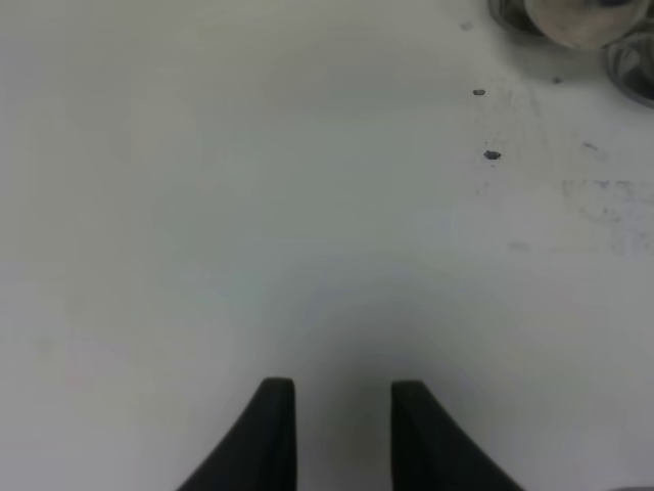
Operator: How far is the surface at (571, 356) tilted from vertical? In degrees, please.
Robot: 90
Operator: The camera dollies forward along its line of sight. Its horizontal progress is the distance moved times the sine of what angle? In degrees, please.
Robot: 33
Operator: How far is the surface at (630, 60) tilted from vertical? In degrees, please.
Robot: 67
